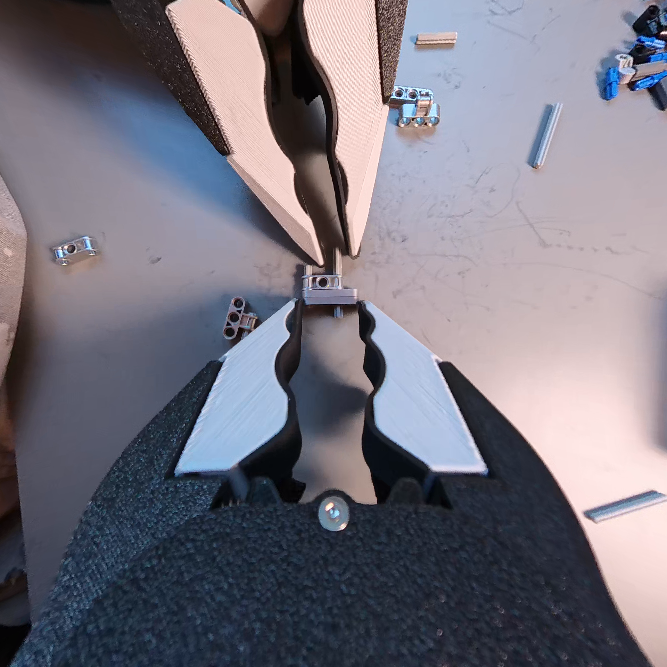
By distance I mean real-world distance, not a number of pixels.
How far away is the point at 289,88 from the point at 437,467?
211 millimetres

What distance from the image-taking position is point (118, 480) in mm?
60

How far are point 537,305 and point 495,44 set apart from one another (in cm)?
15.9

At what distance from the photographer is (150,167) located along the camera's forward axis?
165mm

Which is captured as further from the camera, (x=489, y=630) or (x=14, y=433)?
(x=14, y=433)

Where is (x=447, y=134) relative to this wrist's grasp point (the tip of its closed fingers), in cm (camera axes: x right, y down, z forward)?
(6.7, -10.2, 1.2)

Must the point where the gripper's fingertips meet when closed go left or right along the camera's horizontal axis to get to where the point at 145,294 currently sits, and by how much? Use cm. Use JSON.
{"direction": "left", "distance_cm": 10.7}

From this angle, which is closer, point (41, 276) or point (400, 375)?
point (400, 375)

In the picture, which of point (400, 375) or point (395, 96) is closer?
point (400, 375)

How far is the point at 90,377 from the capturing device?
0.155m

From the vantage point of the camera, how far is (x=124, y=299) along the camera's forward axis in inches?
6.25

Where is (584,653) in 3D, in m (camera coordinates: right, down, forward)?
(0.034, 0.043, 0.038)

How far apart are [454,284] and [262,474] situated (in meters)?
0.138

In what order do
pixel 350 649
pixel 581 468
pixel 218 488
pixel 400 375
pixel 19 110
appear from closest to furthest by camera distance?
1. pixel 350 649
2. pixel 218 488
3. pixel 400 375
4. pixel 581 468
5. pixel 19 110

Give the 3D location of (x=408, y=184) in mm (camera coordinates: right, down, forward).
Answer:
(43, -86, 162)

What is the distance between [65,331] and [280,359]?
0.477 feet

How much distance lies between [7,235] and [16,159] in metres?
0.065

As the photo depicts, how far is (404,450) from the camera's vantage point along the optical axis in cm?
6.7

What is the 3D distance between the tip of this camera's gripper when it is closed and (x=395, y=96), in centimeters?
13.3

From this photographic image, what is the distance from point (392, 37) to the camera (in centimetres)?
9.9

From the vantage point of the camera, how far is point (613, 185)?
160 millimetres

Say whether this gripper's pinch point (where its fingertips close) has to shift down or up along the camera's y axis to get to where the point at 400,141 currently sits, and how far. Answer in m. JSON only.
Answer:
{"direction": "up", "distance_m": 0.098}

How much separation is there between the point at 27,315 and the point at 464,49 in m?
0.299

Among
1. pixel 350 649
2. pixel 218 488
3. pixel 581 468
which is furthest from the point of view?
pixel 581 468

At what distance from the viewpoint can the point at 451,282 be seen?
0.158m

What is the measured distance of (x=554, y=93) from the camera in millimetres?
165

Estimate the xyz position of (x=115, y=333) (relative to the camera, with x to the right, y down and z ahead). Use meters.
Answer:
(-0.122, 0.000, 0.157)
